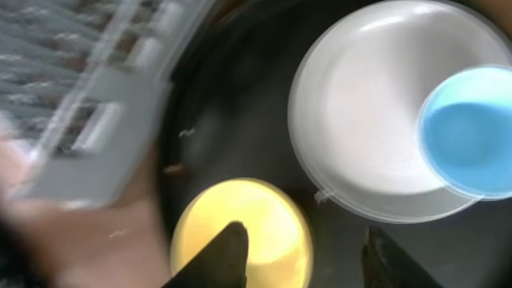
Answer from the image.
If the yellow bowl located at x=244, y=200 stays put, which way does the black tray located at x=481, y=248 go to reach it, right or left?
Answer:
left
Hey, the place where the yellow bowl located at x=244, y=200 is: how would the light-blue cup located at x=492, y=118 have to move to get there, in the camera's left/right, up/down and forward/back? (in inches)
Answer:
7.8 inches left, then 3.1 inches down, then 2.7 inches forward
Vertically in the frame, which direction is the light-blue cup from the black tray located at x=481, y=248: down or up?
Answer:
up
Would a 2.4 inches advance along the gripper axis move the fingertips beyond the level of the black tray located at x=481, y=248? Reply YES or NO.
Answer:
NO
